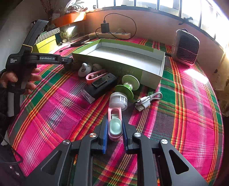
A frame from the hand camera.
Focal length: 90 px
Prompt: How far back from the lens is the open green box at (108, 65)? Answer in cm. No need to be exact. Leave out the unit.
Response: 18

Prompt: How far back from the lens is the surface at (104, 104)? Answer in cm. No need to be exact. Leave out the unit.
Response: 15

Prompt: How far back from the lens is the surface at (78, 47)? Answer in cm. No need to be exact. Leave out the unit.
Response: 34

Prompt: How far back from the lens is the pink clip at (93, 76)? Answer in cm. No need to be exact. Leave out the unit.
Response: 17

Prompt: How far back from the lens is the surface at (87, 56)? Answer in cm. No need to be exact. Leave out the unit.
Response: 20

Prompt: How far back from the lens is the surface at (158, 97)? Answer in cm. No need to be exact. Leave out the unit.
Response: 15

